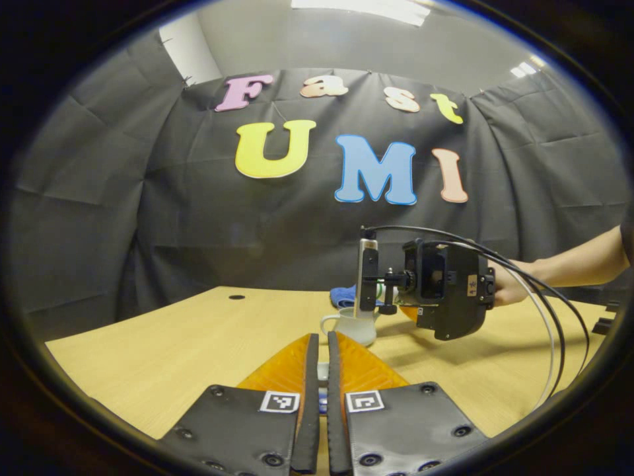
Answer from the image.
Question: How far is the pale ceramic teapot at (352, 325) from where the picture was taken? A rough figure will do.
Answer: 35 centimeters

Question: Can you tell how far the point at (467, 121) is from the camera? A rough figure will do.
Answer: 86 centimeters

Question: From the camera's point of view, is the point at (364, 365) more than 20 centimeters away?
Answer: no

